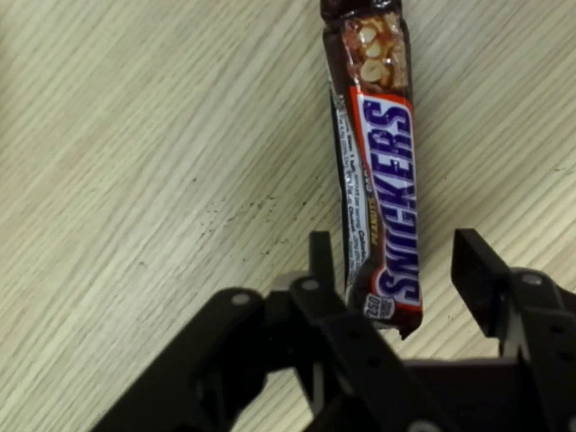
Input: what depth is the spot at x=391, y=315 at
Use a full sentence.
Output: In camera coordinates, the spot at x=391, y=315 has a depth of 18 centimetres.
Input: From the spot at x=339, y=419, how far is the spot at x=161, y=375? Use a full sentence.
Output: Measured point to point, the spot at x=339, y=419 and the spot at x=161, y=375 are 4 centimetres apart.
Input: If I'm looking through this camera, how far away is the spot at x=222, y=343? Use a full sentence.
Output: Looking through the camera, the spot at x=222, y=343 is about 10 centimetres away.
Input: Along the viewing direction, how far away is the spot at x=360, y=160? Use a full sentence.
Output: Seen from the camera, the spot at x=360, y=160 lies at a depth of 18 centimetres.
